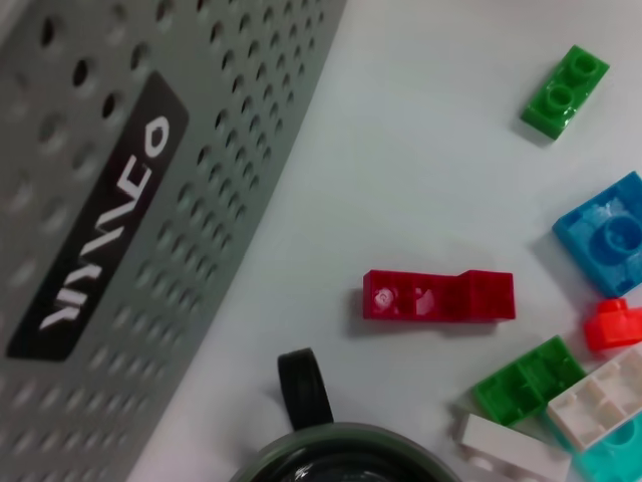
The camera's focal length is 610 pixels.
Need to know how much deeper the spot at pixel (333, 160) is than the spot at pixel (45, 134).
133 millimeters
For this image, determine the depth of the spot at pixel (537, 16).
238 millimeters
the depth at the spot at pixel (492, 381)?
198 millimeters
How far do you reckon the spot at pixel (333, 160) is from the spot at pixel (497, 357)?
91 millimeters
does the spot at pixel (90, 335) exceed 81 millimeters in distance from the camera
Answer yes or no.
yes
